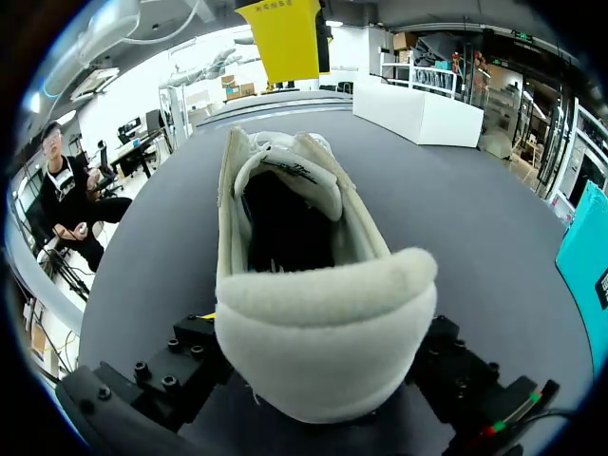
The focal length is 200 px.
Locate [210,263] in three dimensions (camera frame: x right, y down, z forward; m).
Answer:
(-0.107, 0.030, 0.177)

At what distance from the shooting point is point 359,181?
0.909 ft

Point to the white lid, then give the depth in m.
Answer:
(427,114), 0.357 m

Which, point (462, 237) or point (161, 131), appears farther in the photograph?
point (161, 131)

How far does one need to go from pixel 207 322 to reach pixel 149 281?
164mm

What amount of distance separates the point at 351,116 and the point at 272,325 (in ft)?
2.509

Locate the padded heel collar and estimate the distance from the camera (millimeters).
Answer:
(323, 304), 42 millimeters

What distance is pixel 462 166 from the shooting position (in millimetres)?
340

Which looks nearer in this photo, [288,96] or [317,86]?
[288,96]

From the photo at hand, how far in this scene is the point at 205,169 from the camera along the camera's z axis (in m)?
0.350

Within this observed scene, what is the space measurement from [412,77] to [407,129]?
12.548 feet

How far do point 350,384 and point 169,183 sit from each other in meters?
0.448

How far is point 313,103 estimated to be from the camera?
3.360 feet

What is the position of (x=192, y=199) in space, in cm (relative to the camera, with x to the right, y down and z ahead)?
(-19.9, -5.5, 26.8)

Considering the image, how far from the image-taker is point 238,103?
1527 millimetres

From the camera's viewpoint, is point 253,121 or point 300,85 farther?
point 300,85

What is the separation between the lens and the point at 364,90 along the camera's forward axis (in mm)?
535

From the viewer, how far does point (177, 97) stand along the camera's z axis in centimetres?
117.7

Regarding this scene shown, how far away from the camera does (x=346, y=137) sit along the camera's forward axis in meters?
0.437
